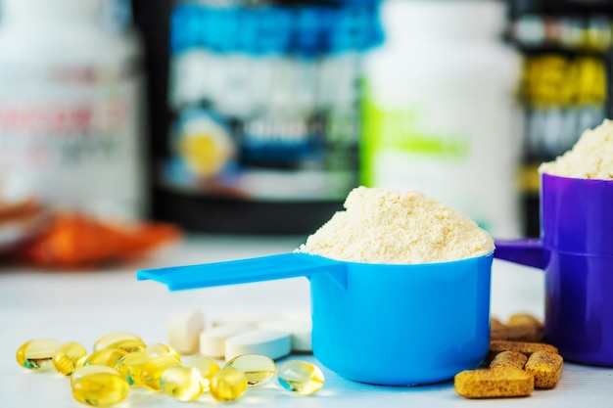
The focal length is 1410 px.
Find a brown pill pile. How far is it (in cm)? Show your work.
Pixel: (513, 362)
Opposite edges: (459, 394), (546, 343)
Span in the image = √((546 - 459)² + (394 - 343)²) = 101 px
Actual span ≈ 3.2 cm
Distance from the camera = focal length · actual span / span in the image = 1410 · 3.2 / 101 = 44.7 cm
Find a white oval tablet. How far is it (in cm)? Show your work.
Pixel: (259, 343)
Opposite edges: (225, 345), (291, 341)
Span in the image = √((291 - 225)² + (345 - 341)²) = 66 px
Actual span ≈ 2.2 cm
Distance from the camera = focal length · actual span / span in the image = 1410 · 2.2 / 66 = 47.0 cm
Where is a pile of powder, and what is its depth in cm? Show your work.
Pixel: (397, 230)
Opposite edges: (312, 234), (489, 234)
Span in the image = 489 - 312 = 177 px
Actual span ≈ 5.5 cm
Distance from the camera = focal length · actual span / span in the image = 1410 · 5.5 / 177 = 43.8 cm
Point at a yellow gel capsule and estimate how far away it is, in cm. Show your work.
Pixel: (254, 368)
Opposite edges: (228, 361), (273, 373)
Span in the image = √((273 - 228)² + (373 - 361)²) = 47 px
Actual span ≈ 1.5 cm
Distance from the camera = focal length · actual span / span in the image = 1410 · 1.5 / 47 = 45.0 cm
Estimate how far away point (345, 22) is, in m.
0.726
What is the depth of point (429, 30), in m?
0.655
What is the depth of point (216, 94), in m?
0.734
